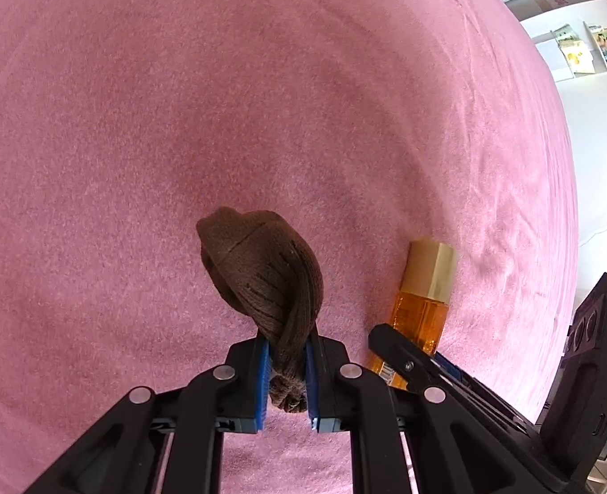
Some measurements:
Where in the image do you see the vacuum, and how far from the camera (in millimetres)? This image doesn't seem to have a vacuum in it.
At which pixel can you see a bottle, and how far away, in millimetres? [423, 306], 166 mm
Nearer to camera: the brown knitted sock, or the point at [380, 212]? The brown knitted sock.
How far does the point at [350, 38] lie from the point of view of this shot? 167 mm, roughly.
